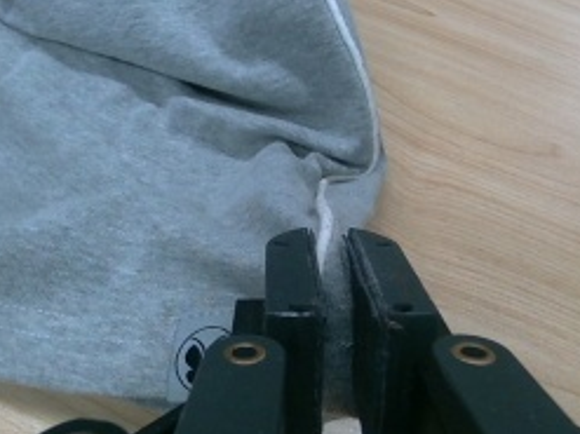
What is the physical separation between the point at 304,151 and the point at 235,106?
0.098 feet

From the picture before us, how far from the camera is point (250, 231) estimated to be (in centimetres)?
14.9

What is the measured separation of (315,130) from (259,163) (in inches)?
0.92

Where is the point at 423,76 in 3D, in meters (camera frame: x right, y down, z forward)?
(0.060, -0.063, 0.233)

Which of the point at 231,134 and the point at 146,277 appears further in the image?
the point at 231,134

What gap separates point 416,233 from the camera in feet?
0.605

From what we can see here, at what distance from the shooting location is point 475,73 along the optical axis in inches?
9.36

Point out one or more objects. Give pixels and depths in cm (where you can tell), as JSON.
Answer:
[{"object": "garment", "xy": [81, 170], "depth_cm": 17.5}, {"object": "small printed label", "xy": [191, 353]}]

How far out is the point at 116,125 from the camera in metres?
0.187

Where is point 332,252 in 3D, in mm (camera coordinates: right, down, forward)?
(9, 8, 115)

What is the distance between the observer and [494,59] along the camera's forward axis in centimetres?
24.5

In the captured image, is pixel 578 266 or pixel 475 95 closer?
pixel 578 266

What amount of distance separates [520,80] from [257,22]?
0.135m

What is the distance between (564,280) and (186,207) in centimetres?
13.5

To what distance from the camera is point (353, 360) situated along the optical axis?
93 millimetres

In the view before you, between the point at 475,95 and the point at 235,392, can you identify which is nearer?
the point at 235,392

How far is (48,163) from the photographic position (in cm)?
17.6

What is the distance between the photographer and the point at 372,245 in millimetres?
106
